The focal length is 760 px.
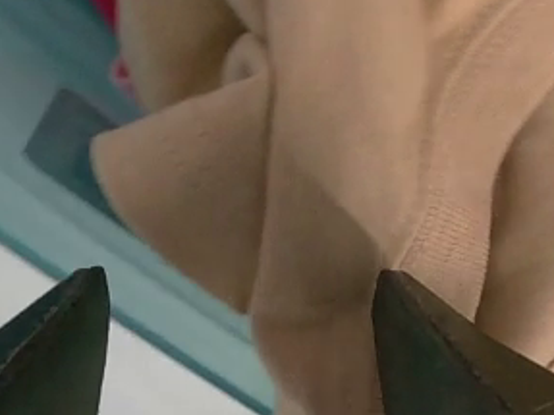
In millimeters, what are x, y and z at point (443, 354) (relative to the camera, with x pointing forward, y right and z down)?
(110, 24, 22)

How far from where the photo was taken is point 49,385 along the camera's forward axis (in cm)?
11.1

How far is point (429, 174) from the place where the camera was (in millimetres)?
151

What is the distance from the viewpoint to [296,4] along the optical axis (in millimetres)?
145

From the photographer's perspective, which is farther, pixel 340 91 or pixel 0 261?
pixel 0 261

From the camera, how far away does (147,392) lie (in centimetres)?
28.3

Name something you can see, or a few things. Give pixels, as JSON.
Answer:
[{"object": "tan t-shirt", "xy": [518, 68]}]

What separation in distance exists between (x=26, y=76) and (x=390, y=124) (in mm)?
156

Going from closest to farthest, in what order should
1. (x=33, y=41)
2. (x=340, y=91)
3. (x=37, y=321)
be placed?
(x=37, y=321) < (x=340, y=91) < (x=33, y=41)

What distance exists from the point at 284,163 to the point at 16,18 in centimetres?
14.6

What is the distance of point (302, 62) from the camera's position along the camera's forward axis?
14.7 cm

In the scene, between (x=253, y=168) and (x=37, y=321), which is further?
(x=253, y=168)

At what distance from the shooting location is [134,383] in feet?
0.923

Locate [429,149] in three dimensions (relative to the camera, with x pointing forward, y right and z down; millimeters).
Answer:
(151, 29, -11)

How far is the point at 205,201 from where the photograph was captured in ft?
0.532

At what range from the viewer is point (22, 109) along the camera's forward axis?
257 millimetres

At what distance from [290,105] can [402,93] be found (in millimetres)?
22

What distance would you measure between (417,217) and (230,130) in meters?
0.043
